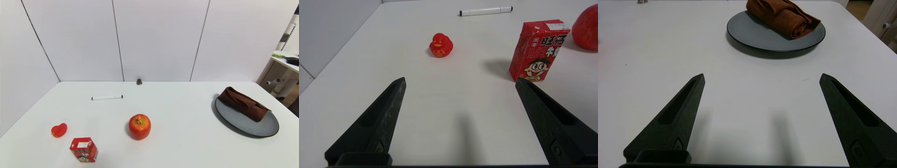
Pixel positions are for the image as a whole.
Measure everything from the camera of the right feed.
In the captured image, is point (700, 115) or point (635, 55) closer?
point (700, 115)

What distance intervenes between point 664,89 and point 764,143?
0.182 metres

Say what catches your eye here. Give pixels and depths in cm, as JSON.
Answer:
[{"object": "towel", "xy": [782, 17], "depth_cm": 34.9}, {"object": "plate", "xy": [749, 35], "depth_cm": 36.7}]

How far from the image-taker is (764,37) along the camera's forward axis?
1.196ft

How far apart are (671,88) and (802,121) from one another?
8.37 inches

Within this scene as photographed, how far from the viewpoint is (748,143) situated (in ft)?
0.605

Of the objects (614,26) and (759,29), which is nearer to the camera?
(759,29)

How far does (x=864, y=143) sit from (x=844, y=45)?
346 millimetres

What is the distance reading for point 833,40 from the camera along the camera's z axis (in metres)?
0.372

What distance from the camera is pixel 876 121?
8.0cm

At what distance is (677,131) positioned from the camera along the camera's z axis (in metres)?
0.080

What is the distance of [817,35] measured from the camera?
1.144ft

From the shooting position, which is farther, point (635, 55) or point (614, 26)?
point (614, 26)

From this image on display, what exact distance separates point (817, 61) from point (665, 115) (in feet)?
0.991

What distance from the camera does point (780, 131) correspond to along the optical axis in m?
0.196

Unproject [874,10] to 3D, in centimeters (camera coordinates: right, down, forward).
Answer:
(105.8, -64.0, 127.6)

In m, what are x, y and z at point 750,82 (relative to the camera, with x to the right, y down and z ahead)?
(0.004, -0.007, 0.264)

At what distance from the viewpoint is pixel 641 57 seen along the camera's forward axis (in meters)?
0.318
